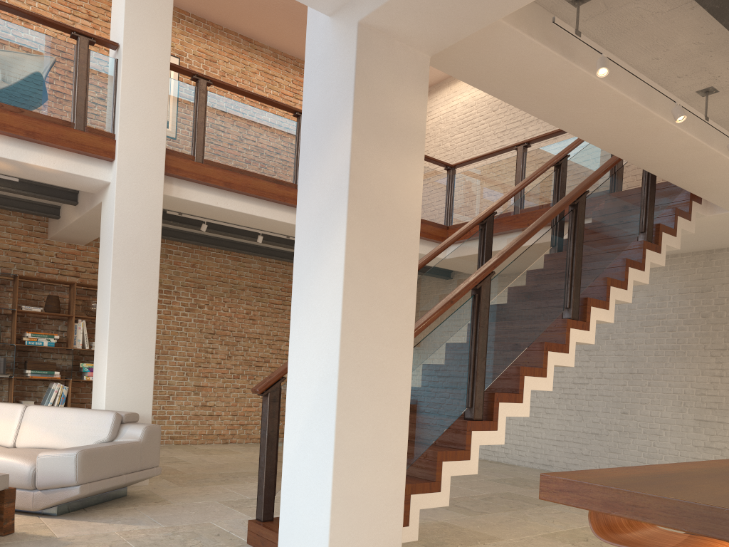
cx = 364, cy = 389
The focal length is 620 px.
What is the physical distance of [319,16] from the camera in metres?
3.03

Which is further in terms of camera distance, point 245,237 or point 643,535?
point 245,237

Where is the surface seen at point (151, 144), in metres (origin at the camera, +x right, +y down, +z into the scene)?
(-2.02, -2.33, 5.91)

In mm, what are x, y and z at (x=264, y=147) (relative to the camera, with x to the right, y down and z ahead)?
(-1091, -2640, 6770)

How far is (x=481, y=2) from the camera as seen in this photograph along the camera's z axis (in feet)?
8.47

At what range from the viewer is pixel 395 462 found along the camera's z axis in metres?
3.03

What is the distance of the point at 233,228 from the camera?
26.3 feet

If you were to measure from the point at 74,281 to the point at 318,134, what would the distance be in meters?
6.50

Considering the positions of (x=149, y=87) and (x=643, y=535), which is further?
(x=149, y=87)

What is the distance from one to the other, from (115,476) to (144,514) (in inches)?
15.3

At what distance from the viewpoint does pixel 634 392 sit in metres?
7.81

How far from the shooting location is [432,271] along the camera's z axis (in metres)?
5.01

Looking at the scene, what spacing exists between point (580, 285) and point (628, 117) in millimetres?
1230

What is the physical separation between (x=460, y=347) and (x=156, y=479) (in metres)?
3.83

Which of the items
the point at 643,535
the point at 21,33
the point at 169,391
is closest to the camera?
the point at 643,535

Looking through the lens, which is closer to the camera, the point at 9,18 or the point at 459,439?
the point at 459,439

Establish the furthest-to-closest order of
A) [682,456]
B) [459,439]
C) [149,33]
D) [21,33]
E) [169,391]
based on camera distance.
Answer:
[169,391] > [682,456] > [149,33] > [21,33] > [459,439]

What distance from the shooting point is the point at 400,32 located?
2839mm

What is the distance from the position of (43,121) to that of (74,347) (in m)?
3.36

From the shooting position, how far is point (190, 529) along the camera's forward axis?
4.46m

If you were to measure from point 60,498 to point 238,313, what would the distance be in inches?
225

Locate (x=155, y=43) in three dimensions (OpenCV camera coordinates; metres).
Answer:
(-1.98, -3.28, 5.89)

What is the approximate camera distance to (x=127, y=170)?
19.0 feet
